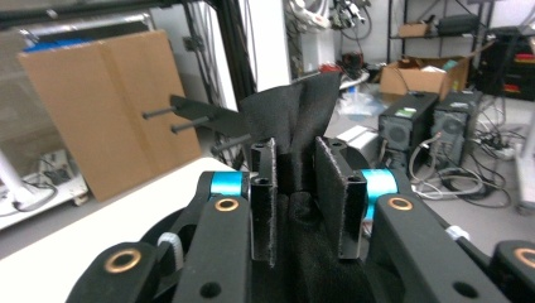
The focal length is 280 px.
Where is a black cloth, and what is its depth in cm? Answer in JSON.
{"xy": [297, 110], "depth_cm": 11.0}
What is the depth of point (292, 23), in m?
2.654
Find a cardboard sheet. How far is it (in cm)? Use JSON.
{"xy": [88, 95], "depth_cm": 148.4}
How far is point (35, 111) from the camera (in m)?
1.861
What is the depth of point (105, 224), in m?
0.460
